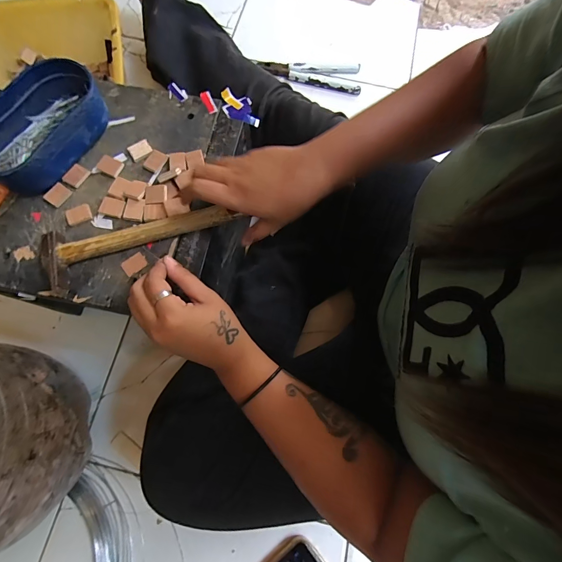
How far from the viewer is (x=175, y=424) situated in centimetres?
33.4

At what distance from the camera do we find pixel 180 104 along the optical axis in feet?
1.320

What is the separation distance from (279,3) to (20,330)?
86.8 cm

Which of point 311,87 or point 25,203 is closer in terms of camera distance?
point 25,203

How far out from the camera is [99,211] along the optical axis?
1.167 ft

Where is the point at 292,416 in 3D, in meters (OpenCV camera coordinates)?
(0.011, 0.120, 0.283)

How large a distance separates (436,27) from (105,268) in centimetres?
91.3

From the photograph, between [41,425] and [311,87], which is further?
[311,87]

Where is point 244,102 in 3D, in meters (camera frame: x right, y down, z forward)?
(-0.045, -0.222, 0.403)

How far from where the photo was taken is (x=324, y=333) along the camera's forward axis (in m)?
0.521

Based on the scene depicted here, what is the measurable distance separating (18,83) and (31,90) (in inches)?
0.44

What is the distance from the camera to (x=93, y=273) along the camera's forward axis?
1.121ft

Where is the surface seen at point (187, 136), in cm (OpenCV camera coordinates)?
(-11.2, -17.4, 39.2)

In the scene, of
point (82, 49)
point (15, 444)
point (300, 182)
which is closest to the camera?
point (300, 182)

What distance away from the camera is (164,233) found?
0.340 meters

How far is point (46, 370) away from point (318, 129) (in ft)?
1.600

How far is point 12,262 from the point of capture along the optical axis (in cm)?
34.5

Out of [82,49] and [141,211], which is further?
[82,49]

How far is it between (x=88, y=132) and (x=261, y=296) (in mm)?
281

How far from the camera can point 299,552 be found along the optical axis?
42.1 cm

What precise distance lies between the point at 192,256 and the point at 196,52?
0.455 metres

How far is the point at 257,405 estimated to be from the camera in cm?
29.0

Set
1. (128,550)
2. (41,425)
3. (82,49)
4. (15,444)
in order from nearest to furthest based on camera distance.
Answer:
(15,444), (41,425), (128,550), (82,49)
